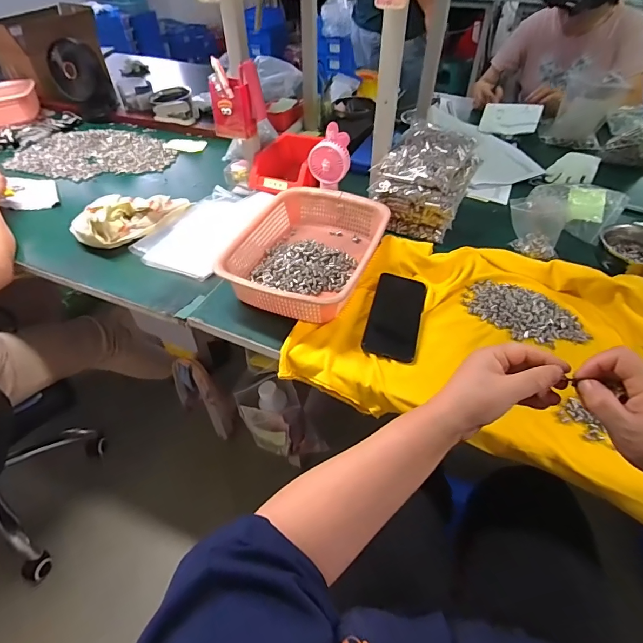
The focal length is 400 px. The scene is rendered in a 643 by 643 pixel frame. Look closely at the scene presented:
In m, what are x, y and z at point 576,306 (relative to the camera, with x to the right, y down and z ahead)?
(0.407, -0.024, 0.632)

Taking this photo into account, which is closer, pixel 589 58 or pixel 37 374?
pixel 37 374

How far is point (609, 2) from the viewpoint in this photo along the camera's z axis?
3.415ft

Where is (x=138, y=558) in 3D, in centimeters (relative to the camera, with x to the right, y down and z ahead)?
(-53.6, 69.5, 116.4)

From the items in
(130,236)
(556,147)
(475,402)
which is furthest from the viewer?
(556,147)

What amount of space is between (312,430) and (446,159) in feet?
2.27

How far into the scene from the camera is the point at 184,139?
1098mm

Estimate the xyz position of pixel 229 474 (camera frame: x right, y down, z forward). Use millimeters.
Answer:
(-306, 510, 1326)

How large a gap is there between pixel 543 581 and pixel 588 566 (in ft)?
0.19

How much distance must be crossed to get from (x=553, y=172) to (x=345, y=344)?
2.495 feet

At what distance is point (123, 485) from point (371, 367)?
108.0 cm

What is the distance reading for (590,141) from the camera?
1066mm

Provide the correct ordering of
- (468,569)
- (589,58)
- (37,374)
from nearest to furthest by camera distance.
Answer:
(468,569) < (37,374) < (589,58)

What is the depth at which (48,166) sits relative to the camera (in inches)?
39.68

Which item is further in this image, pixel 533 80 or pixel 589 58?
pixel 533 80

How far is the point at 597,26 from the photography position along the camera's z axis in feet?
3.66

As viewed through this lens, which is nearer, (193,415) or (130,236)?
(130,236)

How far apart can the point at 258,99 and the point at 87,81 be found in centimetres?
69.6

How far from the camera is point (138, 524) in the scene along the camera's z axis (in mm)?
1216

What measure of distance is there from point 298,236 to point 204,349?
0.41m

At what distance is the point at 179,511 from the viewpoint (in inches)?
49.92

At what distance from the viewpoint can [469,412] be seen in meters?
0.34

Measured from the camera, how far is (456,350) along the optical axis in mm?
568
